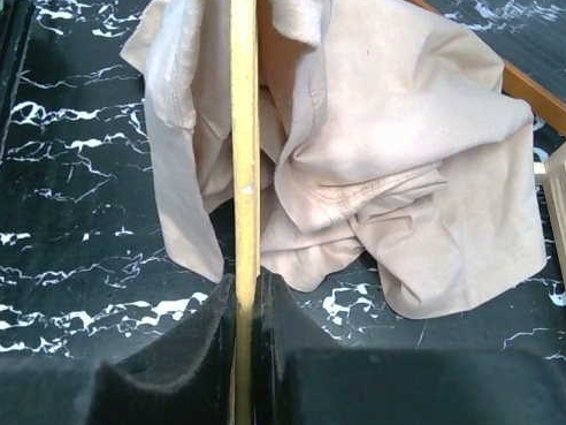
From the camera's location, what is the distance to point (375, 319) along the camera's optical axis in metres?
0.373

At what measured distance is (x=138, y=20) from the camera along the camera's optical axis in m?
0.500

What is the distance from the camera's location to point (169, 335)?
0.307 ft

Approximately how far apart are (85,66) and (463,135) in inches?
14.94

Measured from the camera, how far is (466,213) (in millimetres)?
383

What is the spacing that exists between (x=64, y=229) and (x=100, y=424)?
411 millimetres

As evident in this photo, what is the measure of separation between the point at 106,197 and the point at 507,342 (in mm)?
371

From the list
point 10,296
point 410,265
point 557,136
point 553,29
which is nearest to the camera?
point 410,265

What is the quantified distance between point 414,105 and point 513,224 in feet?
0.449

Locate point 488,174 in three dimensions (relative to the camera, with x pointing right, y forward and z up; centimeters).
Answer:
(17.9, 39.7, 3.3)

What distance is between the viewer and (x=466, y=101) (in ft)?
1.159

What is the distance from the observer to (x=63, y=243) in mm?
401

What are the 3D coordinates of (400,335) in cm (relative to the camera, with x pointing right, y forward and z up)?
(9.6, 36.8, -10.1)

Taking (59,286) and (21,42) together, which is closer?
(59,286)

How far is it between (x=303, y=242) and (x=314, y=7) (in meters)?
0.228

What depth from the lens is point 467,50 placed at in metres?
0.376

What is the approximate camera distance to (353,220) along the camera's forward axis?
0.374m

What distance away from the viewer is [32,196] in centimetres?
41.9

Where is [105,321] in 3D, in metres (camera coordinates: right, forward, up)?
(-0.150, 0.374, -0.092)

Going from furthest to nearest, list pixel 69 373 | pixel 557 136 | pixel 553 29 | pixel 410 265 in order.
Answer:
pixel 553 29
pixel 557 136
pixel 410 265
pixel 69 373

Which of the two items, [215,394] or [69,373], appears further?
[215,394]

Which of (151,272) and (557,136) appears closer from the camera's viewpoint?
(151,272)

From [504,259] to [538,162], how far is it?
96mm
